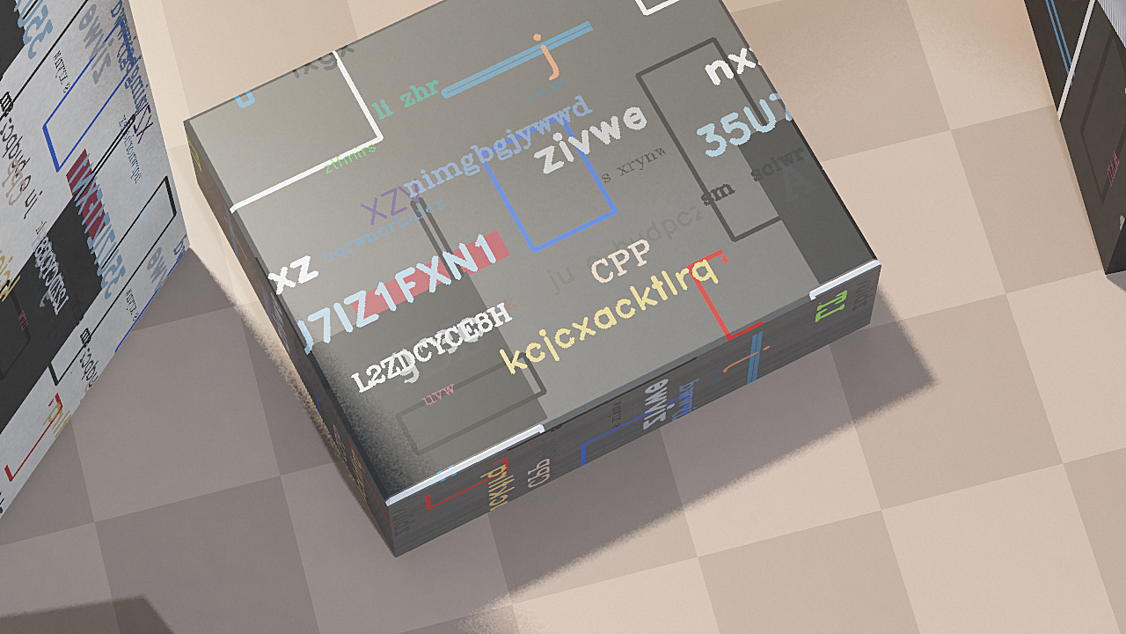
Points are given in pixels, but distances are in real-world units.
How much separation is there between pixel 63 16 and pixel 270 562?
11.4 cm

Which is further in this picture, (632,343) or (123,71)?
(632,343)

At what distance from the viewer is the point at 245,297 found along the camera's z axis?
57.8cm

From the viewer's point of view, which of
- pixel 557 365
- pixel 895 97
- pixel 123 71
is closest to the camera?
pixel 123 71

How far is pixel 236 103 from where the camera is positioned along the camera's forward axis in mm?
563

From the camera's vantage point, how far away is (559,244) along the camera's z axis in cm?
55.4

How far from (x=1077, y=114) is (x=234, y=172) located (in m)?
0.134

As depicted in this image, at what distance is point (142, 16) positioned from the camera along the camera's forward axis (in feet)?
1.959

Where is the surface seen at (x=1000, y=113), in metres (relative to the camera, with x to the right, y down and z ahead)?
(0.072, -0.033, 0.590)

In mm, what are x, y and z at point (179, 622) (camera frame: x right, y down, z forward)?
(-59, 47, 558)

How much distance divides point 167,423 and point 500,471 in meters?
0.057

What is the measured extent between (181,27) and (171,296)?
48mm

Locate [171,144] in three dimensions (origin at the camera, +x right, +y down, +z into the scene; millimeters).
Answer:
(-64, -28, 588)

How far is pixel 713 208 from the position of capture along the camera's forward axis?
55.6cm

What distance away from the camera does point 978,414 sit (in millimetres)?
571

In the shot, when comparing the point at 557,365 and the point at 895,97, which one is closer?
the point at 557,365

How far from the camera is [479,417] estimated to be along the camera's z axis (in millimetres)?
543

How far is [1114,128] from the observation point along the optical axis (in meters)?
0.553

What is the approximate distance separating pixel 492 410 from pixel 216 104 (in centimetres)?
8.2

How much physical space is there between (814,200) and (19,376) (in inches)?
4.89

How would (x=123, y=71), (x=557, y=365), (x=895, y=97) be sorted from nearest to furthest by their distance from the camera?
1. (x=123, y=71)
2. (x=557, y=365)
3. (x=895, y=97)

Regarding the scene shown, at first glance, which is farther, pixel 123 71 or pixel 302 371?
pixel 302 371

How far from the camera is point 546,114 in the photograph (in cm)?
56.2
